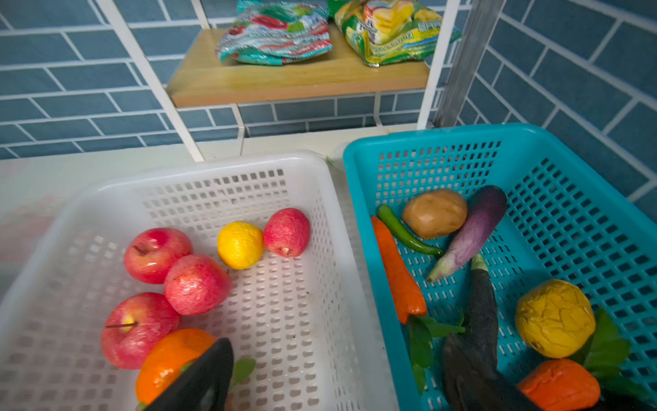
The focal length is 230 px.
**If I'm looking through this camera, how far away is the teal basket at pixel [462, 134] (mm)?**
297 mm

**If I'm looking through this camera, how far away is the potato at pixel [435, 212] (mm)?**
293 mm

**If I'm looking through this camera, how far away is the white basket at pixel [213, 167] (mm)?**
262 mm

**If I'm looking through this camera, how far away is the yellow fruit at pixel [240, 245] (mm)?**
262 mm

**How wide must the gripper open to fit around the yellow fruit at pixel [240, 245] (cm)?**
5.2 cm

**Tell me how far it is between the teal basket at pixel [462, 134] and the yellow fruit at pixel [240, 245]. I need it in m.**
0.302 m

